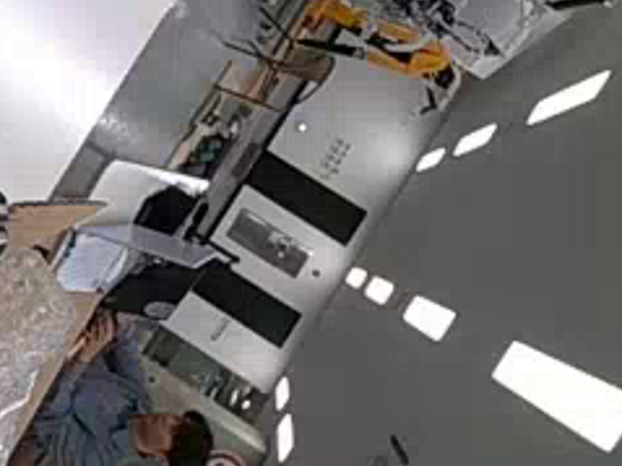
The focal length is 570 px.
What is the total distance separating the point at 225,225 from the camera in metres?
10.712

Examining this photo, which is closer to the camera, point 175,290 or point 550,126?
point 175,290

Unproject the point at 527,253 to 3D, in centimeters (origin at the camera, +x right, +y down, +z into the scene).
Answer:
(157.8, 15.3, 443.9)

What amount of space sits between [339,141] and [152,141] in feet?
23.525

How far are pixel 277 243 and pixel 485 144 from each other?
460.3cm

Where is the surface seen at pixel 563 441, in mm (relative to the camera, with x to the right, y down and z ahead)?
(1167, 978, 2830)

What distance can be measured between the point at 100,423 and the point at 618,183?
3443 mm

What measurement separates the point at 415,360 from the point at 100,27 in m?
4.985

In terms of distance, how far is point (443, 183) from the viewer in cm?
809.3

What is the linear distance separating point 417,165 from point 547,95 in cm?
455.9

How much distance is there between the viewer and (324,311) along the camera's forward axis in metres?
10.625

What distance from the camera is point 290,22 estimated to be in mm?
5248

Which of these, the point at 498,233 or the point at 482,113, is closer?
the point at 498,233

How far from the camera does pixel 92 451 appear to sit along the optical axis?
1.768m

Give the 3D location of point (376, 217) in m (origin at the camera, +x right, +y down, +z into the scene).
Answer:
(1.157, -0.293, 10.713)

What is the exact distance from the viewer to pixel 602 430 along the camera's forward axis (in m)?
2.627

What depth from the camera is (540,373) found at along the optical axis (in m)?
3.282

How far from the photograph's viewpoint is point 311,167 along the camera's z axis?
10.705m

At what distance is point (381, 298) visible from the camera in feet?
24.229

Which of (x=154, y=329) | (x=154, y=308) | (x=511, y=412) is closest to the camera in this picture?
(x=154, y=308)

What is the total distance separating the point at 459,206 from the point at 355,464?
10.511 feet

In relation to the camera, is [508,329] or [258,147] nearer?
[508,329]

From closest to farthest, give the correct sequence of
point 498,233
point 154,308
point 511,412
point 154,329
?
point 154,308 < point 511,412 < point 498,233 < point 154,329
